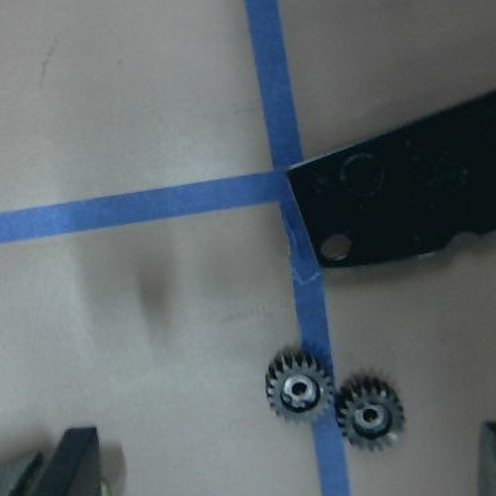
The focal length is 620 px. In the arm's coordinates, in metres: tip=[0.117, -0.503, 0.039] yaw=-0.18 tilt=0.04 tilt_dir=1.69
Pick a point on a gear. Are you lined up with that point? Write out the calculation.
Gear: at (300, 388)
Going straight down, the gripper lands at: (277, 378)
Gap right in the image ~ 0.008 m
Gap up in the image ~ -0.004 m
Image right, in the arm's axes = (cos(yaw), sin(yaw)) = (cos(-0.18), sin(-0.18)) = (0.984, -0.179)
Image up, in the arm's axes = (-sin(yaw), cos(yaw)) = (0.179, 0.984)
Move = gap right * image right + gap up * image up = 0.008 * (0.984, -0.179) + (-0.004) * (0.179, 0.984) = (0.007, -0.005) m
Goal = tip + move = (0.117, -0.503) + (0.007, -0.005) = (0.124, -0.508) m
Distance to move = sqrt(0.007**2 + (-0.005)**2) = 0.009 m
Lined up (within 0.02 m)? 0.009 < 0.02, so yes
